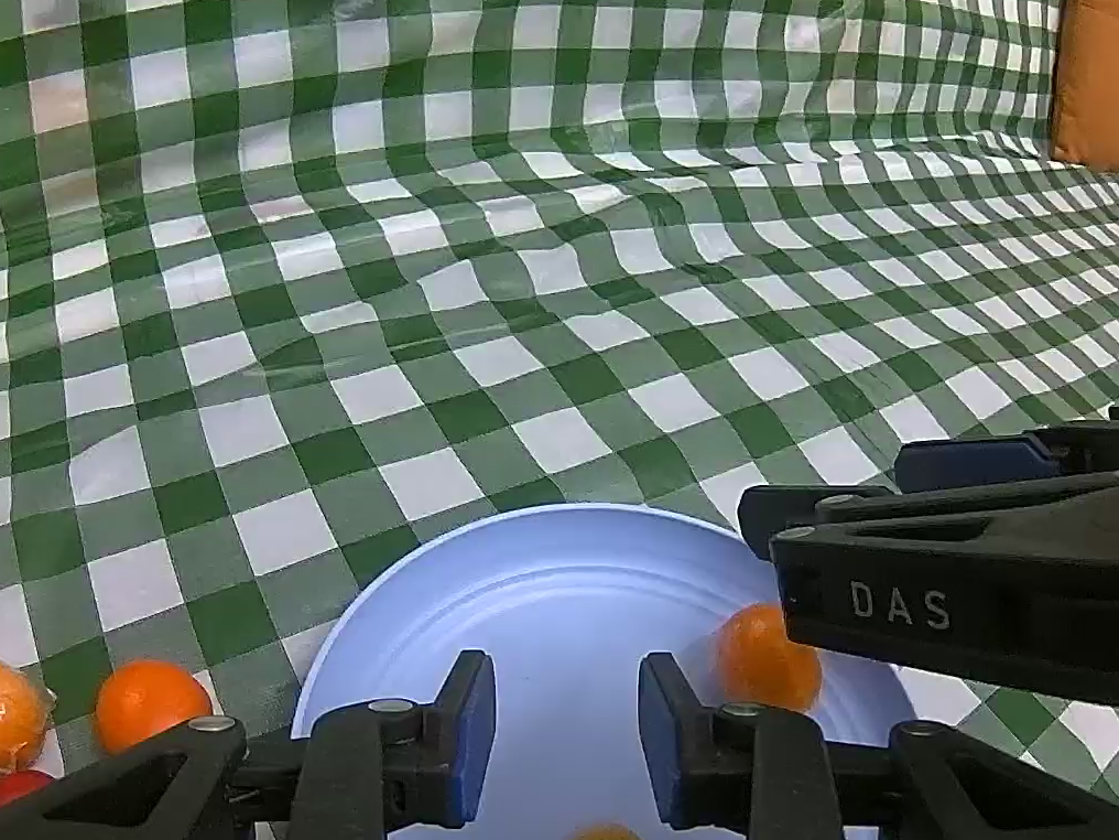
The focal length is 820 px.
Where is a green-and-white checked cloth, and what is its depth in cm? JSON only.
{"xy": [594, 179], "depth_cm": 51.7}
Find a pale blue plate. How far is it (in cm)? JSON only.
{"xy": [417, 620], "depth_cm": 26.1}
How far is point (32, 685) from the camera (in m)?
0.232
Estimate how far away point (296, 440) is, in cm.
32.6
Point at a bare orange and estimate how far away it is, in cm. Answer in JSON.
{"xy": [150, 702], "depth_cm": 21.6}
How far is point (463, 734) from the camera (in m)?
0.107
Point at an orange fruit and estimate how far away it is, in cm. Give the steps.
Pixel: (764, 658)
Edge pixels: (715, 648), (821, 663)
Apparent size = √((821 - 715)² + (663 - 648)²) = 107 px
Actual size ≈ 3.6 cm
Depth = focal length × actual size / apparent size = 820 × 3.6 / 107 = 27.6 cm
